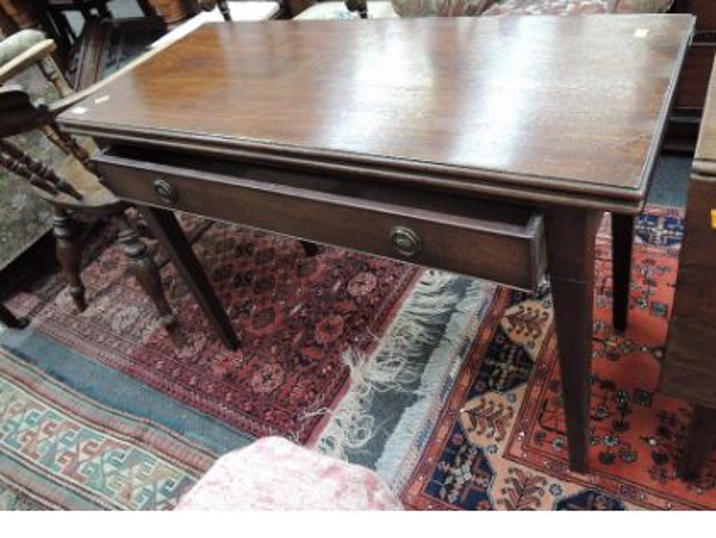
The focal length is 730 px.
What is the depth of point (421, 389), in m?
1.460
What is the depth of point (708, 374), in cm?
104.4
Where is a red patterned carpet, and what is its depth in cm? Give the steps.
Location: (263, 316)
Edge pixels: (36, 330), (389, 323)
Span in pixels = √((389 - 36)² + (330 - 323)²) = 353 px
True span ≈ 81.4 cm
Depth = focal length × true span / span in pixels = 730 × 81.4 / 353 = 168.3 cm
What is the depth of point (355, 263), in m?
1.808
